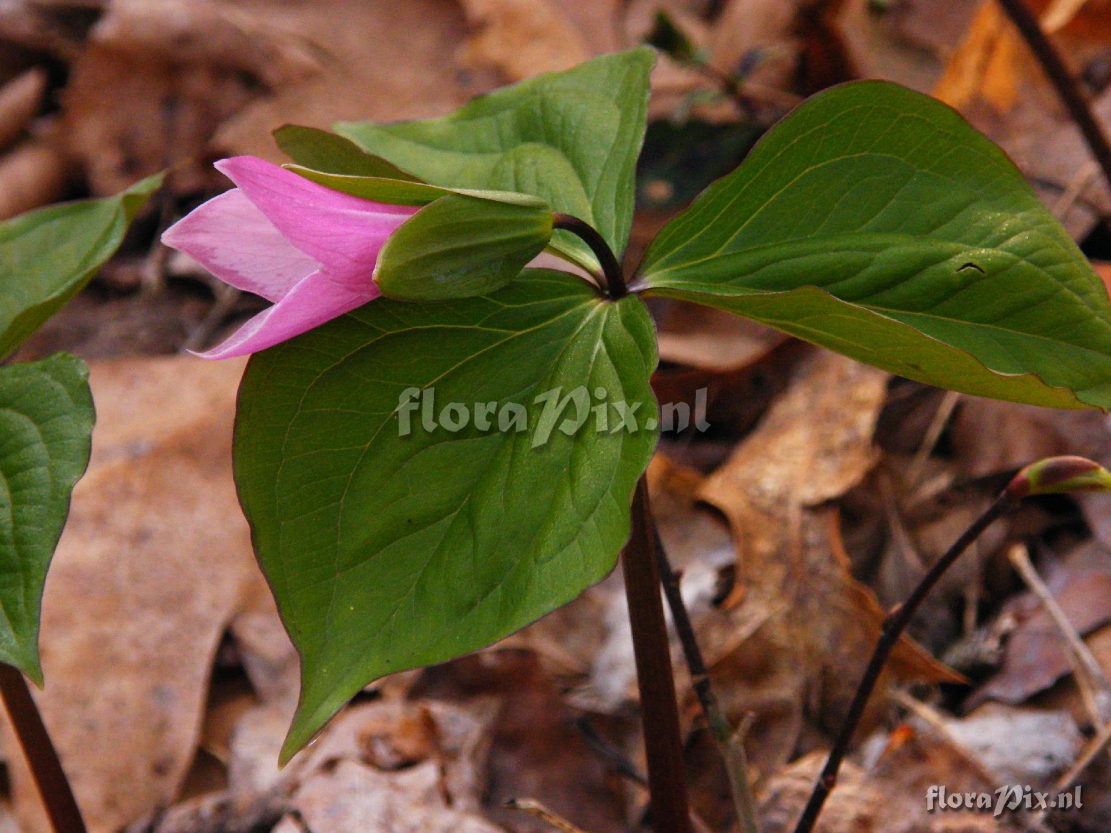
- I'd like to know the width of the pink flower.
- Close to 0.029 meters.
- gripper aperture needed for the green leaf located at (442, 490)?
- The green leaf located at (442, 490): about 0.068 meters.
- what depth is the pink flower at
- Roughly 0.200 meters.
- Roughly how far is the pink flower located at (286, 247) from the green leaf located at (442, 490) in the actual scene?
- Just about 0.041 meters.
